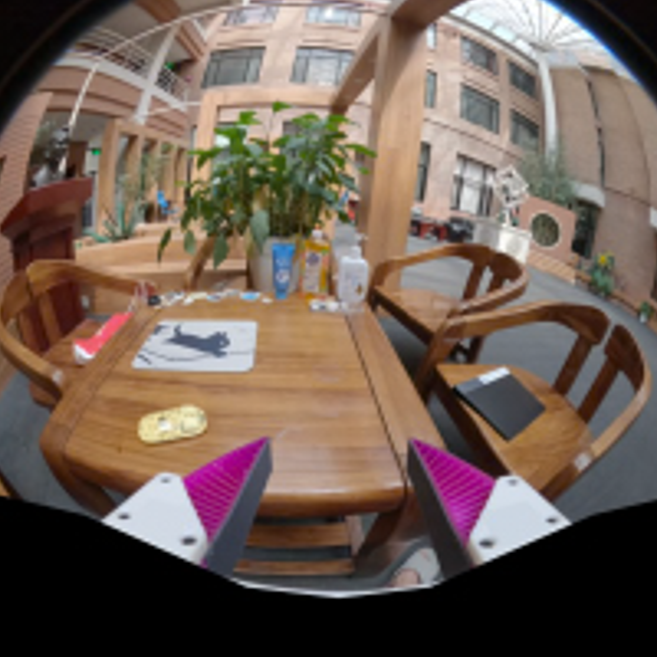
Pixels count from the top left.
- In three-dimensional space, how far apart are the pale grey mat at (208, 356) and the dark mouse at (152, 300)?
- approximately 355 mm
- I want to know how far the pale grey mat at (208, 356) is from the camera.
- approximately 533 mm
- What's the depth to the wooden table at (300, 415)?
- approximately 422 mm
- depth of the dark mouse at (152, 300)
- approximately 716 mm
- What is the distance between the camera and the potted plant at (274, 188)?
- approximately 1171 mm
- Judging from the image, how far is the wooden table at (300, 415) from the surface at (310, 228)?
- approximately 953 mm
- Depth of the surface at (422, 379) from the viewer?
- approximately 948 mm
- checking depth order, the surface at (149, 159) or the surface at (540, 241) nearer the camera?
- the surface at (149, 159)
